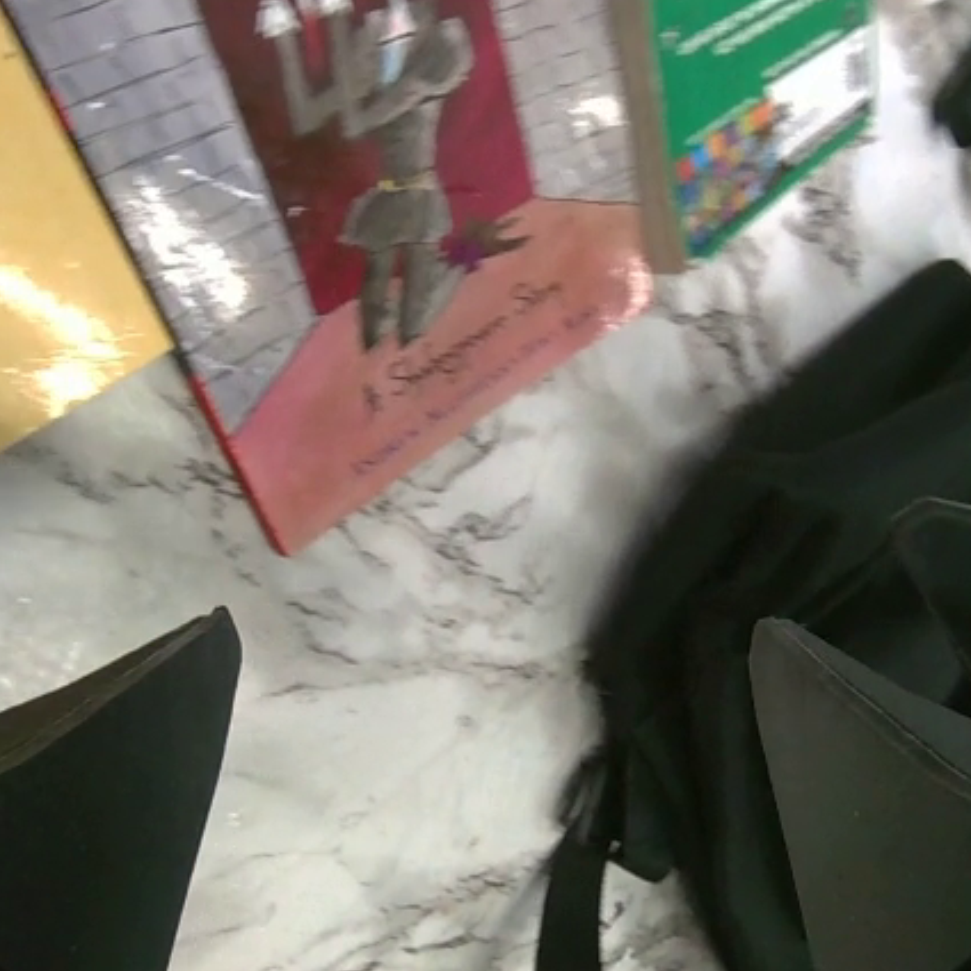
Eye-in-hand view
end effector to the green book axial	176 millimeters
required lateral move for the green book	right
